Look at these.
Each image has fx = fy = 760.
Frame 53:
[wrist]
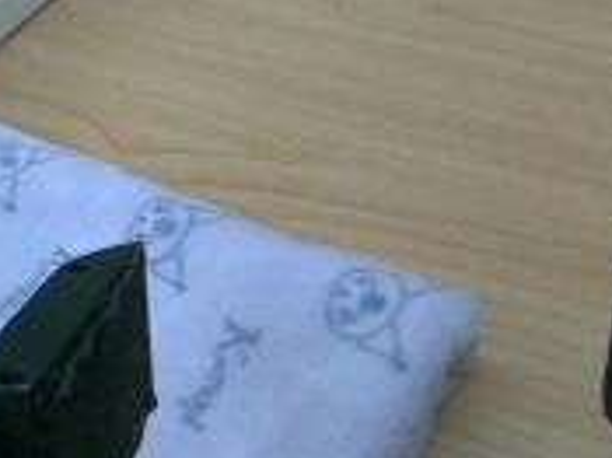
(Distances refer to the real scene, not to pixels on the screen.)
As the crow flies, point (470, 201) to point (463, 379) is 0.059 metres.
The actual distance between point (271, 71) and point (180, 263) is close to 0.109 metres.
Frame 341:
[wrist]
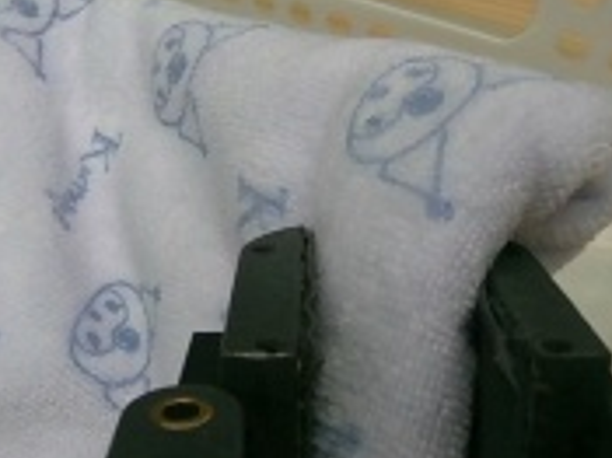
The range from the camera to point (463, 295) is 0.084 metres.
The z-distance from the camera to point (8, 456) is 0.102 metres.
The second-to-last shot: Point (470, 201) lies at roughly 0.223 metres from the camera.
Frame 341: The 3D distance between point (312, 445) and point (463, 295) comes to 0.024 metres.
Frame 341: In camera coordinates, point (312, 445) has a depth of 0.086 metres.
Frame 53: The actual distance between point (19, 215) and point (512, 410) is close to 0.136 metres.
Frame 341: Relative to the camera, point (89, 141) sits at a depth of 0.141 metres.
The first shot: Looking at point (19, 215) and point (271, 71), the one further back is point (271, 71).
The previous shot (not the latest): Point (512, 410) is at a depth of 0.179 metres.
